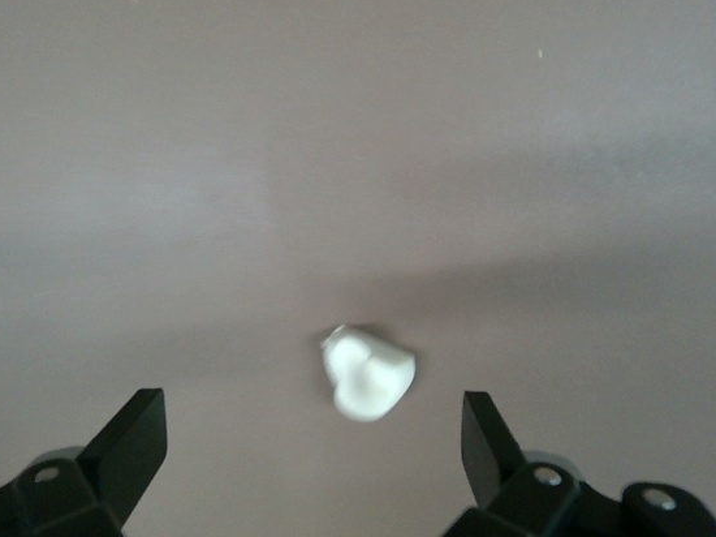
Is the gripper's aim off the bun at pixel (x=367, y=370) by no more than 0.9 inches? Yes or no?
no
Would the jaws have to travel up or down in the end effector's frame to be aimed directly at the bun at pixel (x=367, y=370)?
down
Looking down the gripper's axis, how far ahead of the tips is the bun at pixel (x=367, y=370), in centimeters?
15.6
